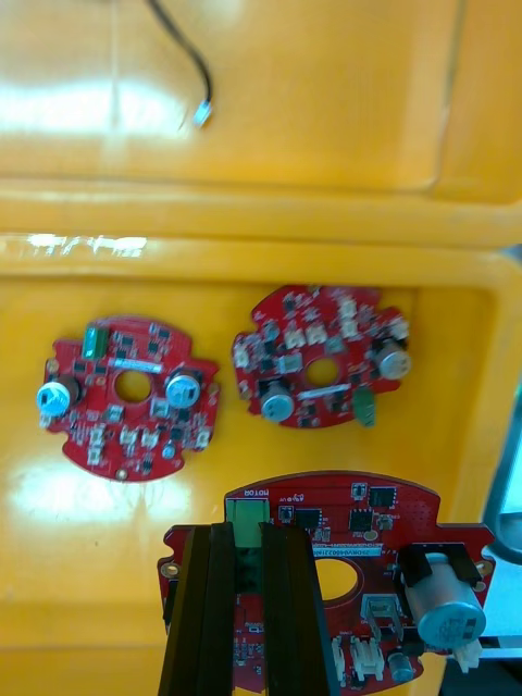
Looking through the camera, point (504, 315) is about 16 centimetres away.
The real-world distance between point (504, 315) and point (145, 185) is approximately 16 centimetres.
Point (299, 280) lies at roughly 15 centimetres from the camera.
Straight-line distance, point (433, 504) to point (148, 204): 13 centimetres.
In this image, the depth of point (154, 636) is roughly 29 centimetres.
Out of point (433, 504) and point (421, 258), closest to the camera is point (433, 504).
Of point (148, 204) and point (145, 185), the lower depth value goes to point (148, 204).
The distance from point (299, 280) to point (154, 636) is 28 centimetres.
